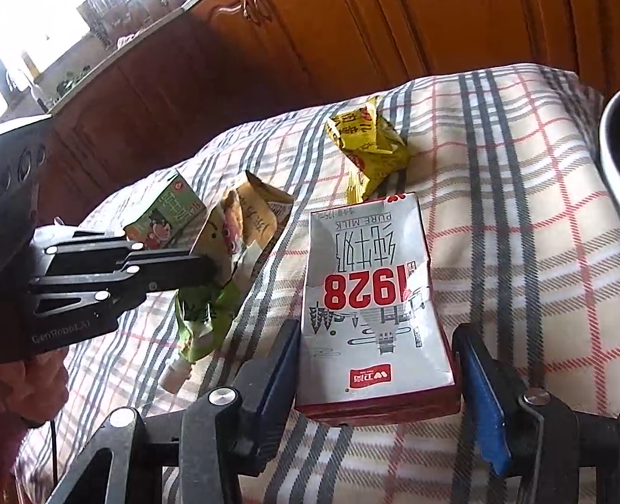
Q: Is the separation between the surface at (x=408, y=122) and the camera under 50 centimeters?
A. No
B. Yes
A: B.
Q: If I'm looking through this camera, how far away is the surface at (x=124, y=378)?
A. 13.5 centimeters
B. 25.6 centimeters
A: B.
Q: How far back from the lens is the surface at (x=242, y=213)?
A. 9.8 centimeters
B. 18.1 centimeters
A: B.
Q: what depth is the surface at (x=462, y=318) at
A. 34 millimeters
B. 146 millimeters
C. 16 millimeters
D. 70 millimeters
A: B.
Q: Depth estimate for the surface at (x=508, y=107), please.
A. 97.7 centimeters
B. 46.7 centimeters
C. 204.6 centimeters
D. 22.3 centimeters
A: D.
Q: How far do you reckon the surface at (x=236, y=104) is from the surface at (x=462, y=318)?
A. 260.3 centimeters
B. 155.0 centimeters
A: B.
